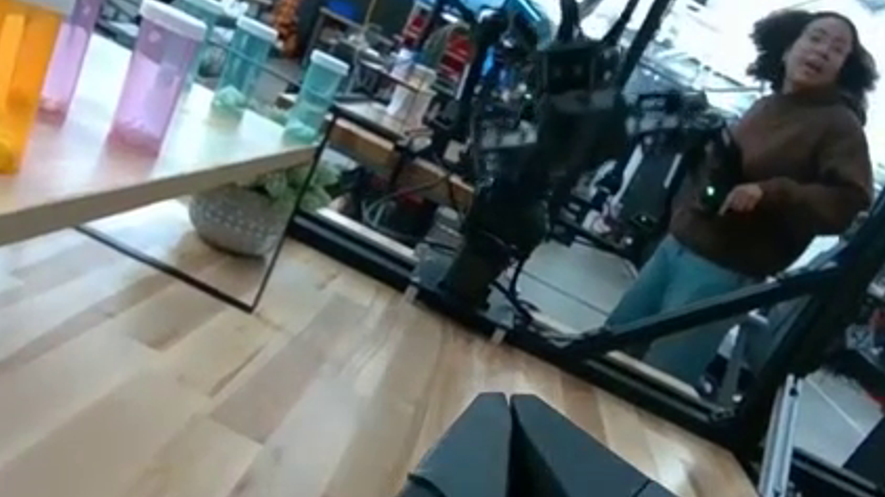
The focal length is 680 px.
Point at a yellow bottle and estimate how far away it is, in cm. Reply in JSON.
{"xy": [22, 3], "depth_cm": 19.4}
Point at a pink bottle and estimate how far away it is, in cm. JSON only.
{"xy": [170, 34], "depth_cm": 28.4}
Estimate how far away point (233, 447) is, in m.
0.385
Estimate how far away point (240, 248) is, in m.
0.627
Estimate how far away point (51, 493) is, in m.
0.298
